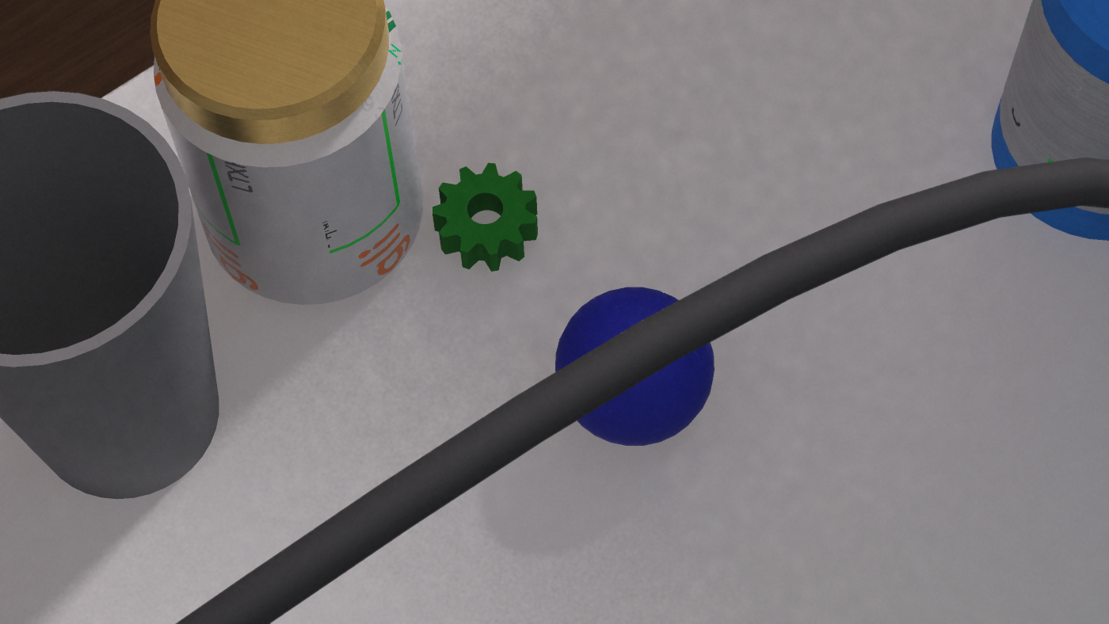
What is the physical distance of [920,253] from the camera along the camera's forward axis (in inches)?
23.50

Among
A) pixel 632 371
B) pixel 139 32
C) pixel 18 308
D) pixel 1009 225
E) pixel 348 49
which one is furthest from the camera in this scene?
pixel 139 32

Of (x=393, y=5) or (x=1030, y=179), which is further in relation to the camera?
(x=393, y=5)

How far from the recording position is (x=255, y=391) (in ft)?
1.905

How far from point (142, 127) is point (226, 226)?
67mm

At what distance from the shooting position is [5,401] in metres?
0.493

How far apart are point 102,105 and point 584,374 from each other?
0.215 metres

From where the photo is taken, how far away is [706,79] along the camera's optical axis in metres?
0.624

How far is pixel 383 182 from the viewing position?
55.0 centimetres

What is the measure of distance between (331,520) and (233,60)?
216 mm

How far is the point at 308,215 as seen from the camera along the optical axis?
0.541m

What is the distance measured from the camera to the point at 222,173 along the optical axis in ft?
1.726

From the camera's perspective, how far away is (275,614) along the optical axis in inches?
12.47

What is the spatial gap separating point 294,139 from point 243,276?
7.9 centimetres

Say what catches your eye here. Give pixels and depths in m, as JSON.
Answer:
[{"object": "cup", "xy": [82, 278], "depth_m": 0.559}, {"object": "gear", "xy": [493, 234], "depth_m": 0.590}]

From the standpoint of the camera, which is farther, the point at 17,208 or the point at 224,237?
the point at 224,237

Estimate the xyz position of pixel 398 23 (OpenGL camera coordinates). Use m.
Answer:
(-0.048, 0.088, -0.635)

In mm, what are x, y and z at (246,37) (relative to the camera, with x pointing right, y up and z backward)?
(-76, 68, -511)
